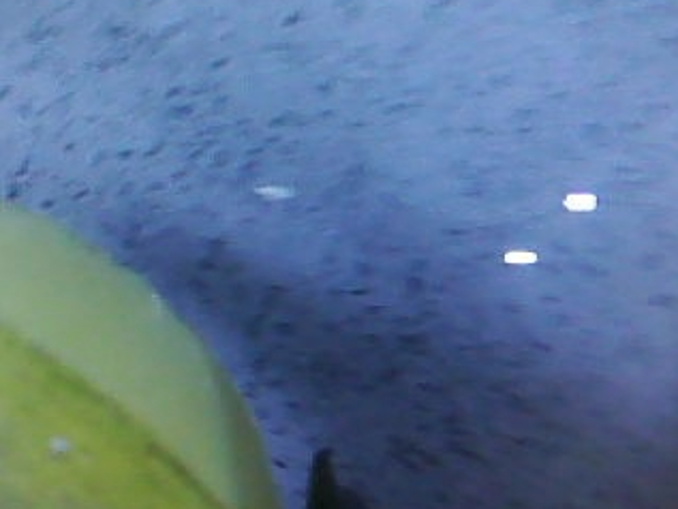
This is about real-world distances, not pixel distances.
Measured point to point, the spot at [321, 368] and the spot at [595, 311] are 59 mm apart.
From where the picture was taken, the spot at [321, 368] is about 218 mm away.
The distance separating the spot at [614, 142] and the spot at [146, 324] is roughly 158 mm.
Relative to the camera, the spot at [559, 73] sits at a depth of 233 mm.
Of the spot at [595, 311] and the spot at [146, 324], the one sitting further away is the spot at [595, 311].
